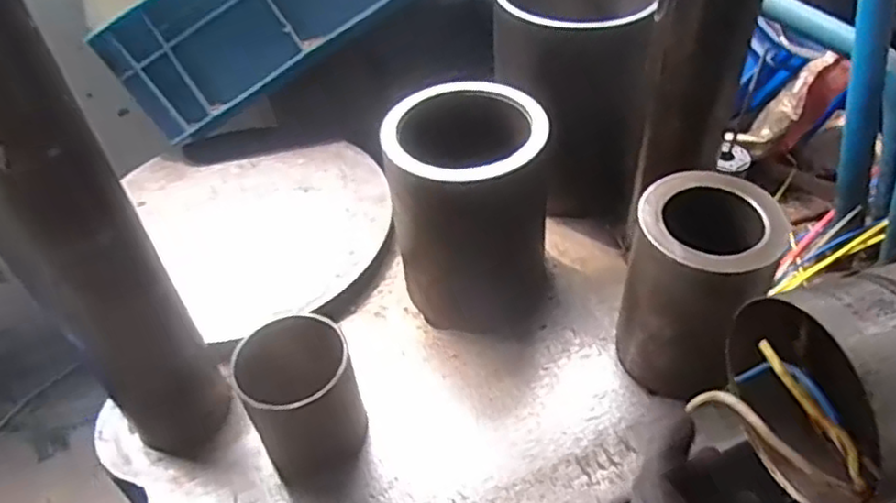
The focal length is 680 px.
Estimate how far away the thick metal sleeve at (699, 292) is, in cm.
45.4
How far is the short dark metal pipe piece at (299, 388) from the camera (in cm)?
43.4
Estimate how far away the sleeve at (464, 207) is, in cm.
50.0
